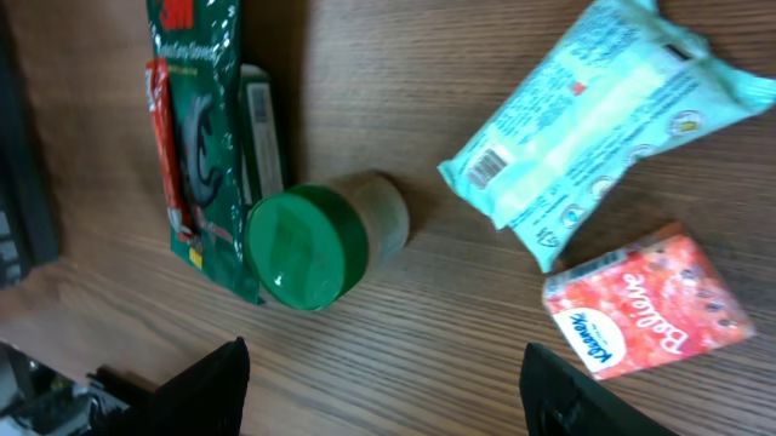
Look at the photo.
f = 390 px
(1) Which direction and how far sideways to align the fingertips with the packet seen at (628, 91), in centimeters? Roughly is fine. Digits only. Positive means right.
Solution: 10
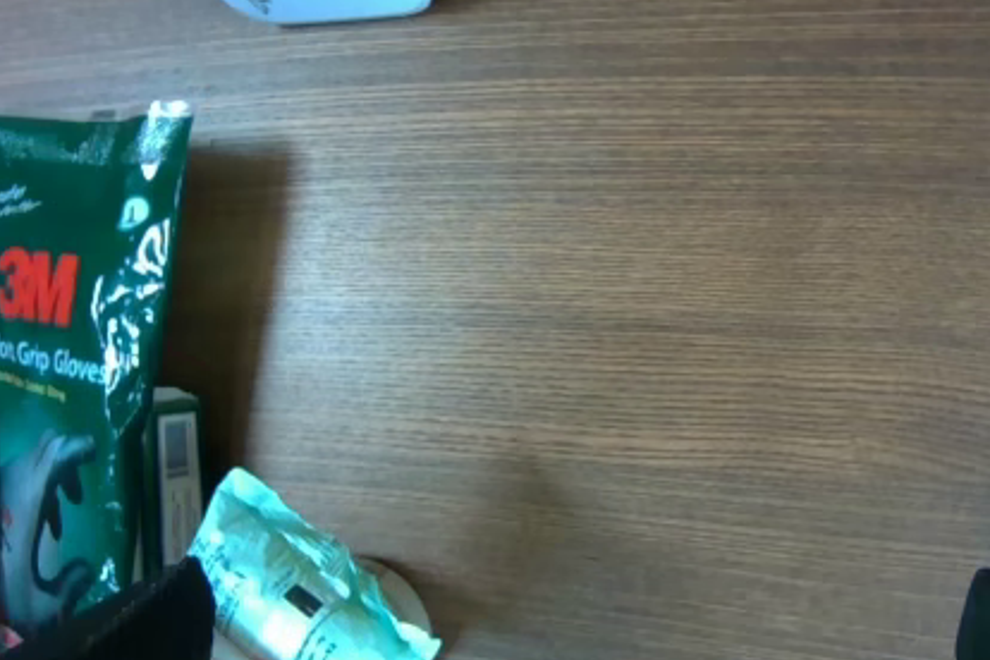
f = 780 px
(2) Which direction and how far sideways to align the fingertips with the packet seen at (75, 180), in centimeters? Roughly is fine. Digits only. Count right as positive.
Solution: -22
